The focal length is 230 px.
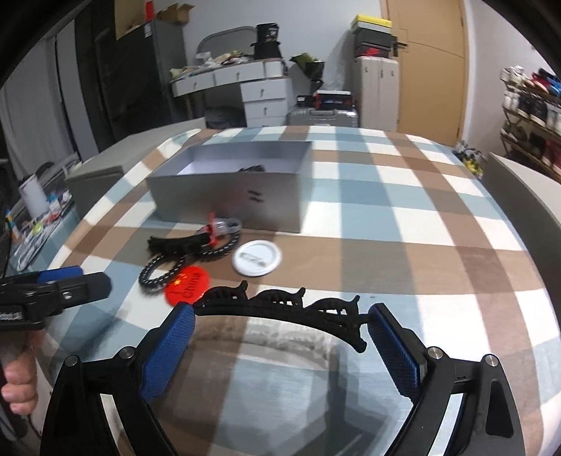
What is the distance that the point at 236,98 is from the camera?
6.164 feet

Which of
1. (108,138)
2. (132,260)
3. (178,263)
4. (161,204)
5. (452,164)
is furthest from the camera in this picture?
(108,138)

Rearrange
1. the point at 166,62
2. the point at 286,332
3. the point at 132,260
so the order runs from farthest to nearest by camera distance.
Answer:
the point at 166,62
the point at 132,260
the point at 286,332

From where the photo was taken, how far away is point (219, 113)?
1816mm

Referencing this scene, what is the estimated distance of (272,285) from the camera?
175mm

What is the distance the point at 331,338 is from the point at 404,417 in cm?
7.6

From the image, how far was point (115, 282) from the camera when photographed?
18.7cm

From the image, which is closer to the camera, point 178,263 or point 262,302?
point 262,302

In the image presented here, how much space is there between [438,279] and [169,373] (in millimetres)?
204

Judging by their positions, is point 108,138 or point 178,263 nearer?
point 178,263

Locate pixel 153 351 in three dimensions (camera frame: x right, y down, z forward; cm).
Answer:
(-4.8, 4.5, 6.5)

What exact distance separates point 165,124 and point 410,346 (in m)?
2.203

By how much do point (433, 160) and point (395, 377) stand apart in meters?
0.435

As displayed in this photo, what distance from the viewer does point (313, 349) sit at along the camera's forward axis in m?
0.130

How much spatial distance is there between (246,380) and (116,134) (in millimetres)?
2749

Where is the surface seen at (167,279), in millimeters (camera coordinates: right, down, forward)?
(-96, 42, 171)

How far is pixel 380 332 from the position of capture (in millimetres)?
90

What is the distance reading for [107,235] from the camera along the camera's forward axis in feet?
0.847

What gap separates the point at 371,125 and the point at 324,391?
1.702m

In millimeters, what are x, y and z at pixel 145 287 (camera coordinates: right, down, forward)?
(-119, 51, 169)

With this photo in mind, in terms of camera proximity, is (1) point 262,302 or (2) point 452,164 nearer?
(1) point 262,302

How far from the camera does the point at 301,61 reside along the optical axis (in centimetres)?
144.6

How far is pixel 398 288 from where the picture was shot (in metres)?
0.159
